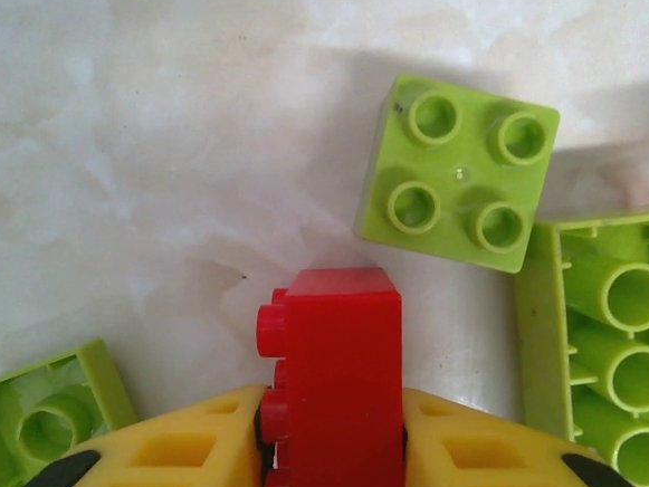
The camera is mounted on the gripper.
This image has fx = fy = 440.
How much distance lies between the lime square brick at (459, 175) and the red brick at (334, 390), point to point? (Unit: millimetres) Roughly is fine.
Answer: Looks like 44 mm.
Is the red brick at (334, 390) in excess of 200 mm from the lens?
Answer: no
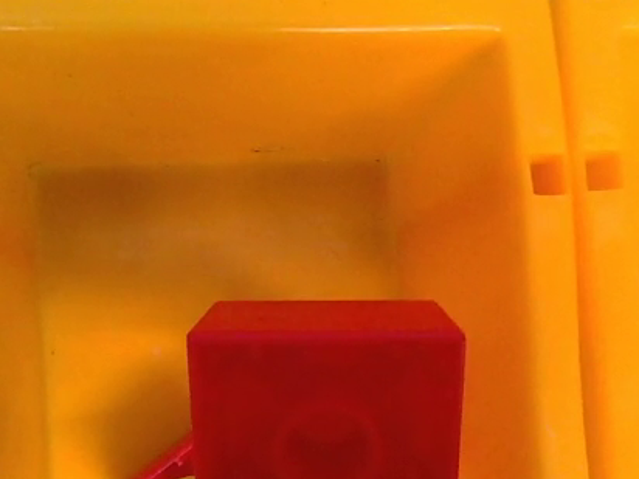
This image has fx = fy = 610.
How much distance lies between pixel (182, 82) and the red lego at (328, 428), point to point? (Unit: millimetres) Roughly is fine.
Answer: Looks like 78 mm.
Is the red lego at (328, 428) in excess of 99 mm from the lens?
Answer: no
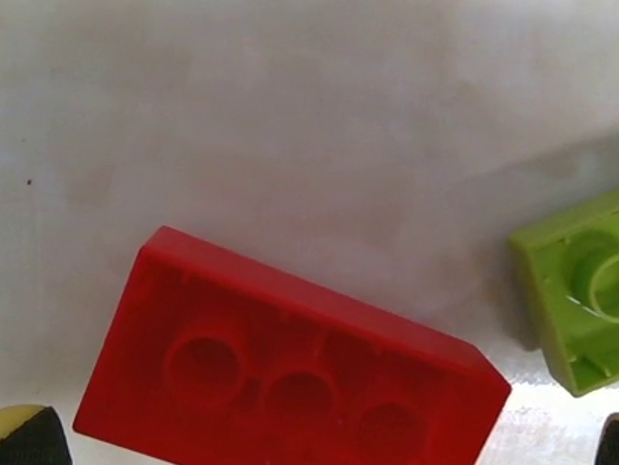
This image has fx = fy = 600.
How much distance lies between pixel (598, 214) and pixel (170, 191), point to point? (Unit: millimetres) Roughly is fine.
Answer: Looks like 77 mm.
Is the red brick at (288, 408) in excess of 180 mm from the lens?
Answer: no
